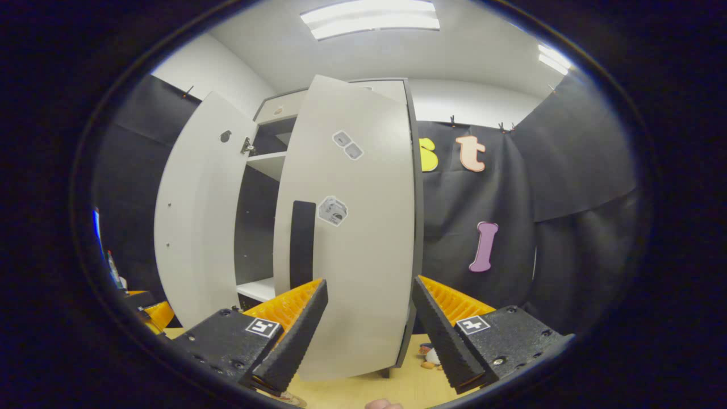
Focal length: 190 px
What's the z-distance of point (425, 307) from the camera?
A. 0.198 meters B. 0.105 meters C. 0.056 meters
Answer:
B
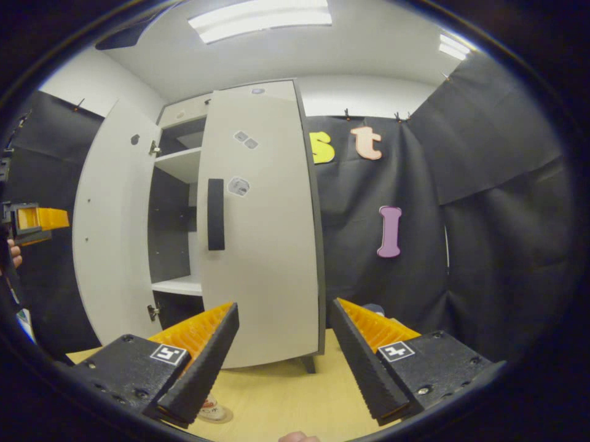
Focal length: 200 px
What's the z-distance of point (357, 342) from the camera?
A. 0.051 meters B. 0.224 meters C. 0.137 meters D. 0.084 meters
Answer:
D
